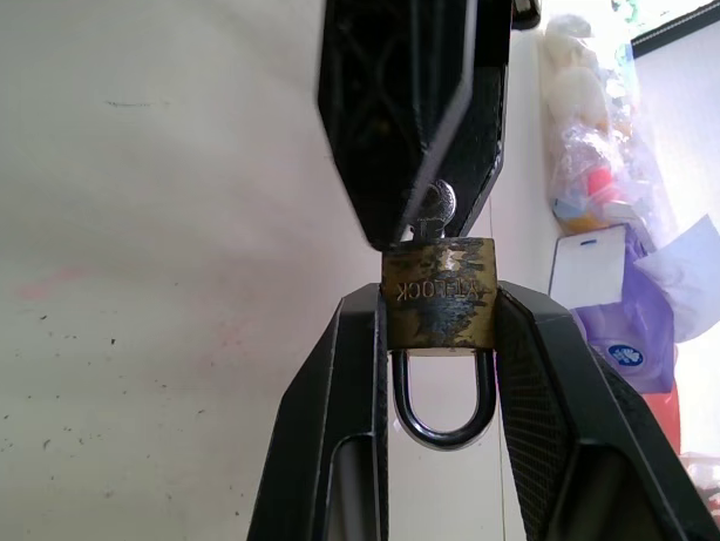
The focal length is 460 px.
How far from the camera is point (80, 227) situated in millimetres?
126

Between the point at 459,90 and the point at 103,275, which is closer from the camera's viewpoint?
the point at 459,90

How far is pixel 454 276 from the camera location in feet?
0.294

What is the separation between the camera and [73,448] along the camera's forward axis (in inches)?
4.49

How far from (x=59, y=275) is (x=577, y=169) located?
0.401 metres

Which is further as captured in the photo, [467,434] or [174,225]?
[174,225]

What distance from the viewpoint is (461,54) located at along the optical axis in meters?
0.075

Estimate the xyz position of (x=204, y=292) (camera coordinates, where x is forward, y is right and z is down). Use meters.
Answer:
(0.152, -0.051, 0.007)

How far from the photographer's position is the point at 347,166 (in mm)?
84

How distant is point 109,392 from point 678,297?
40.6 cm

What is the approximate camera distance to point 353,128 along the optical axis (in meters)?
0.086

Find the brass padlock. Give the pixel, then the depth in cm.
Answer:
[440, 292], 9.0 cm

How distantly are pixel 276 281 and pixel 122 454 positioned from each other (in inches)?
3.04

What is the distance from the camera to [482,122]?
0.107 metres

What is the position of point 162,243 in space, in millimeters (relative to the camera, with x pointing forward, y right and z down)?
(144, -62, -8)

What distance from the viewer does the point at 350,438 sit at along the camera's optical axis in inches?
2.36

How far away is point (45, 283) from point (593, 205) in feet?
1.291
